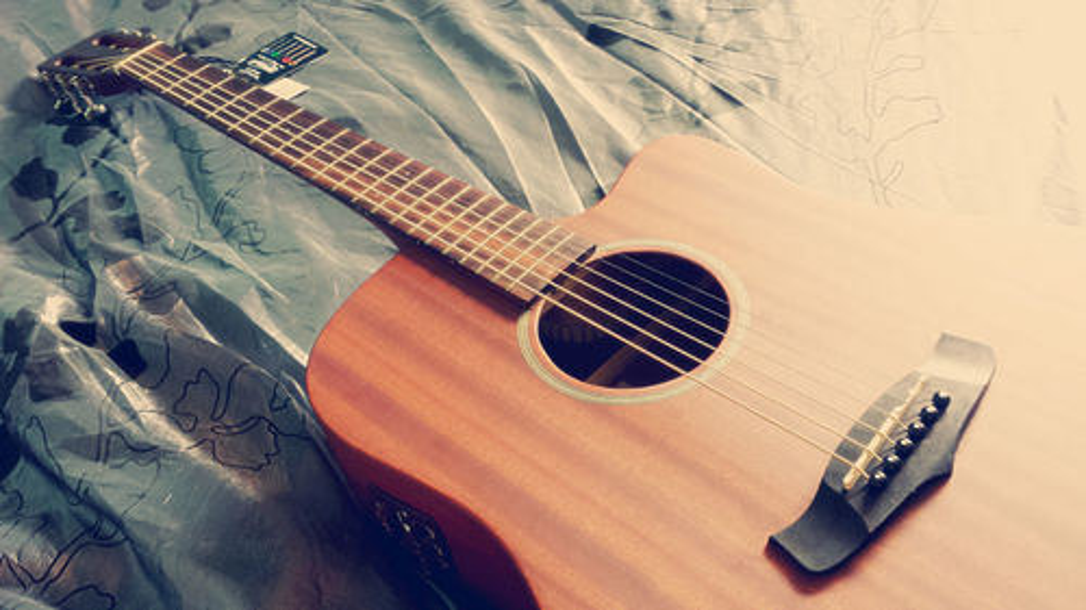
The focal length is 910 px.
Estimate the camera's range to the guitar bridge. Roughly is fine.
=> approx. 45 cm
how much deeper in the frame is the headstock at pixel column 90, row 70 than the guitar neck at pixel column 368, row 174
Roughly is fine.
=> approx. 11 cm
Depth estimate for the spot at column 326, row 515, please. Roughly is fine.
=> approx. 56 cm
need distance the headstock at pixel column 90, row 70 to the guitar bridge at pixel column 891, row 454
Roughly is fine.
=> approx. 66 cm
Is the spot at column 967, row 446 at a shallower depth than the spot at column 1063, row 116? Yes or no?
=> yes
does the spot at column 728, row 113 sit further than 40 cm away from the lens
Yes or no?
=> yes
